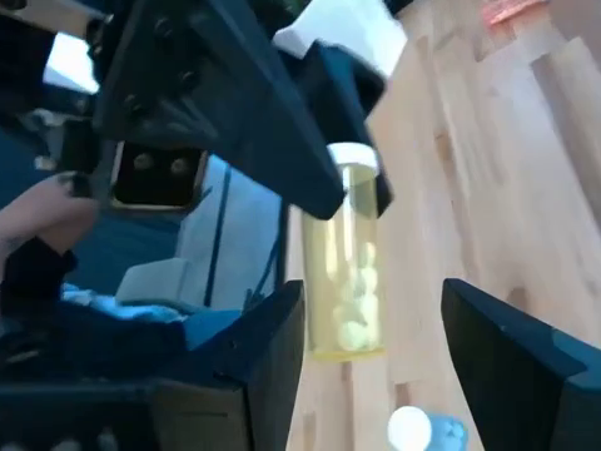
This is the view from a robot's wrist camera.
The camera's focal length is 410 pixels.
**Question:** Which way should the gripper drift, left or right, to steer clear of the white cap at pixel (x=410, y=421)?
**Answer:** left

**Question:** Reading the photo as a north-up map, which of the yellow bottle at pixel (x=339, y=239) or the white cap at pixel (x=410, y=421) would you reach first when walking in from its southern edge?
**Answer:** the white cap

